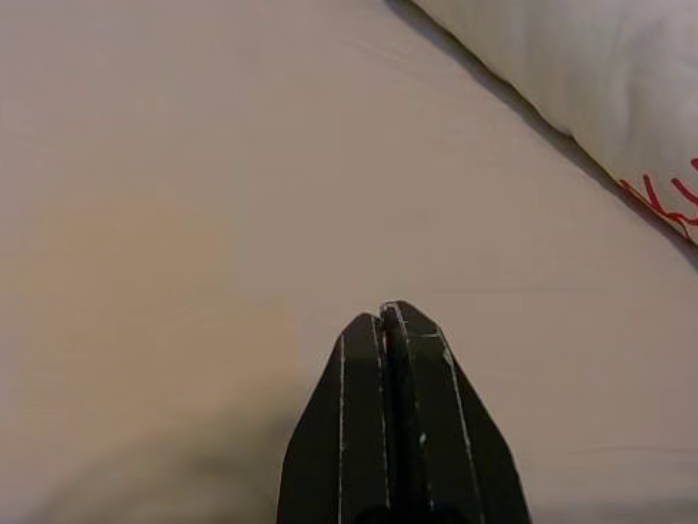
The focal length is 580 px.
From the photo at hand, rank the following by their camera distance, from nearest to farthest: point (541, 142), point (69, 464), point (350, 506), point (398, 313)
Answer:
1. point (350, 506)
2. point (398, 313)
3. point (69, 464)
4. point (541, 142)

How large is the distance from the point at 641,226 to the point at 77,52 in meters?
0.31

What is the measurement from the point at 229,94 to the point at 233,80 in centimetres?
1.1

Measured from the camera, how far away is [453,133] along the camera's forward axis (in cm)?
31.1

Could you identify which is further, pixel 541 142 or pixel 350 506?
pixel 541 142

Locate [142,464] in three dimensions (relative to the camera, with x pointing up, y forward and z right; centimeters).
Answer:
(-7.2, 20.9, -7.4)

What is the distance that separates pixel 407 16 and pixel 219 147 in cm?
15.2

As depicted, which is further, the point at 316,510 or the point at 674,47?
the point at 674,47

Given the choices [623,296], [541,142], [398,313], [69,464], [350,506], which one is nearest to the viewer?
[350,506]

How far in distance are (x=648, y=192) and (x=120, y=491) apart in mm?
267

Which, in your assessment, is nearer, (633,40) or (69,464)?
(69,464)

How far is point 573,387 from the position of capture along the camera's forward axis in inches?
9.52

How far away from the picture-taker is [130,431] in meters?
0.21

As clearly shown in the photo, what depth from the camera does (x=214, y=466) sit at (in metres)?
0.21

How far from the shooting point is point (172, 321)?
236mm

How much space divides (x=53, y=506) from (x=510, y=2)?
11.77 inches

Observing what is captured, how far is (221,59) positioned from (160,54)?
0.03m

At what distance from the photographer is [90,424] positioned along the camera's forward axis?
0.21m

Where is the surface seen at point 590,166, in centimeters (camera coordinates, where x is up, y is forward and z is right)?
(5.0, 31.2, 12.6)

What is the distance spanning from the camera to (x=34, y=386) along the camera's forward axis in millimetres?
217

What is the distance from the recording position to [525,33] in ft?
0.99

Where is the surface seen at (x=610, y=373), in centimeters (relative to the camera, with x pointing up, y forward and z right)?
(-4.7, 24.7, 10.9)

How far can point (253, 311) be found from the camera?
24.1 centimetres
